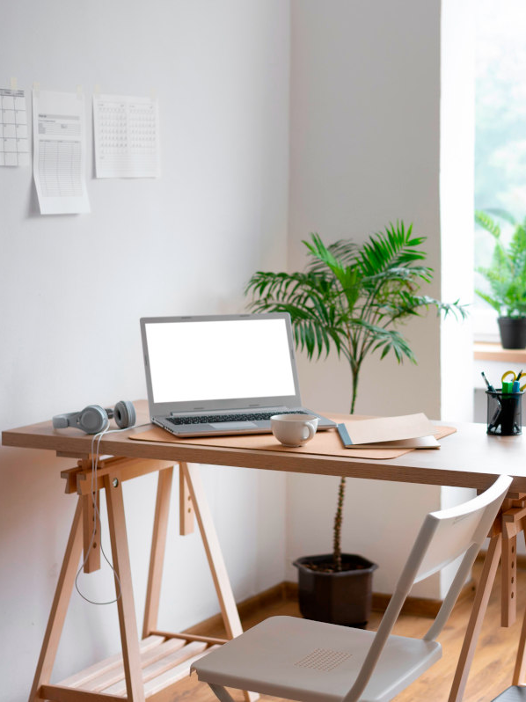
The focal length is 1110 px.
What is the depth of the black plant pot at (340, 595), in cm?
346.7
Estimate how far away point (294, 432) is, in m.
2.443
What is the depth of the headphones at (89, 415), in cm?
259.6
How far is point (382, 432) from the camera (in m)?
2.523
